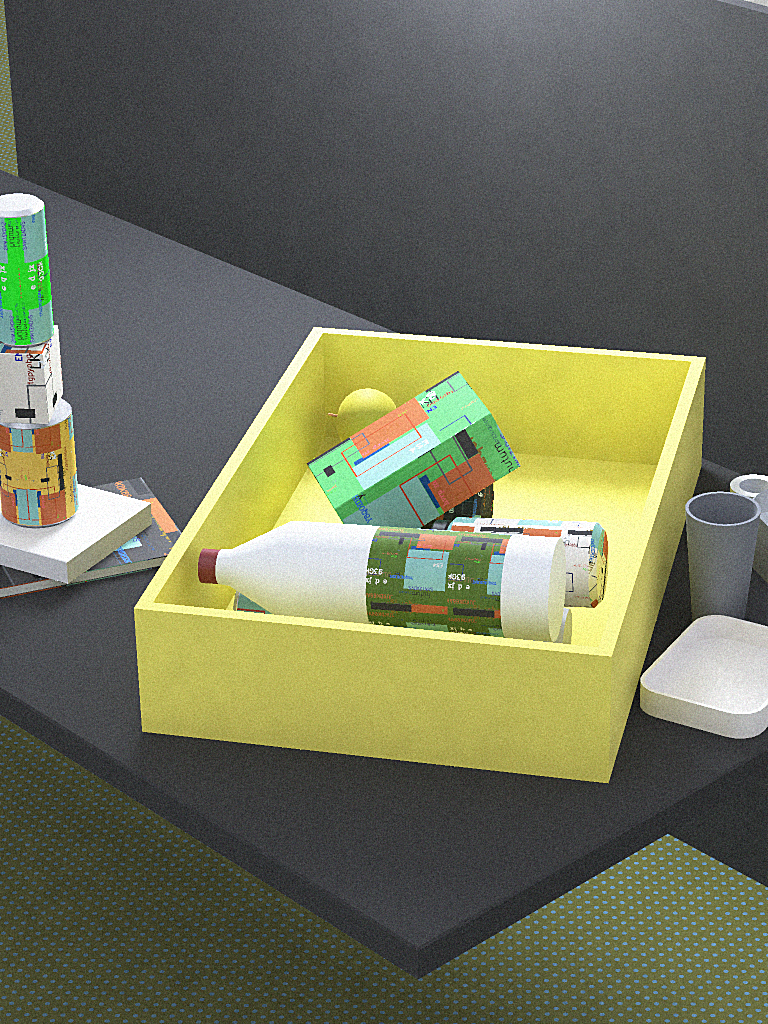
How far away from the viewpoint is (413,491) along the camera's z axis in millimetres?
2470

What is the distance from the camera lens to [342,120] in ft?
11.15

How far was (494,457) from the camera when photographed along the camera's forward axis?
2.48 metres

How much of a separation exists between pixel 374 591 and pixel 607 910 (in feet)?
3.49

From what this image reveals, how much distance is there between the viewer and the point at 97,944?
319.4 centimetres

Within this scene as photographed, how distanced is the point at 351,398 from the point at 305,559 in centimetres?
43.5

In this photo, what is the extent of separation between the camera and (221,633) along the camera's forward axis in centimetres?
226.4

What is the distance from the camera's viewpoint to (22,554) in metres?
2.55

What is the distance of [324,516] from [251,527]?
0.12 m

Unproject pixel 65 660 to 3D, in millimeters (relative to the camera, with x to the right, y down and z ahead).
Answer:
(-283, 132, 2437)

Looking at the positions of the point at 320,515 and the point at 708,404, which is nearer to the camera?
the point at 320,515

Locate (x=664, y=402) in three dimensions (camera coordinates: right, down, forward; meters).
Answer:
(0.279, -0.109, 2.726)

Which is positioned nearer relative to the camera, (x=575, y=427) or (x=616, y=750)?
(x=616, y=750)

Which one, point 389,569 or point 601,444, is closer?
point 389,569

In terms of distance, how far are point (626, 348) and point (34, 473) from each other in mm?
862

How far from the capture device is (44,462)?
2.56m

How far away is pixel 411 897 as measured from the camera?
6.906ft

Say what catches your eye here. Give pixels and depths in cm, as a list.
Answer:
- bottle (401,578): 228.7 cm
